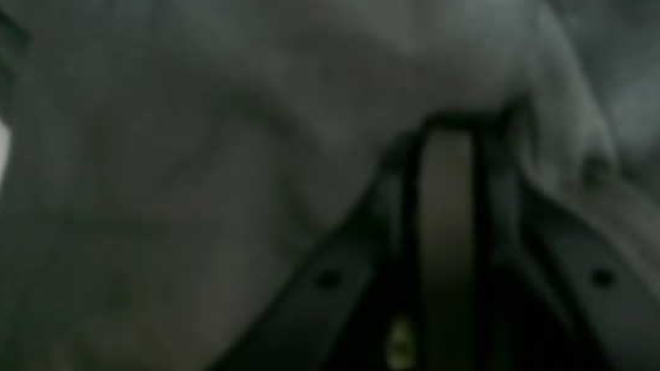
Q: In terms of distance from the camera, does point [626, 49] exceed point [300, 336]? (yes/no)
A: Yes.
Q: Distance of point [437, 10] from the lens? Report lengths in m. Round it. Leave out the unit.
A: 0.12
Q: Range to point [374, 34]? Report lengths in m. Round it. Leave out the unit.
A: 0.13
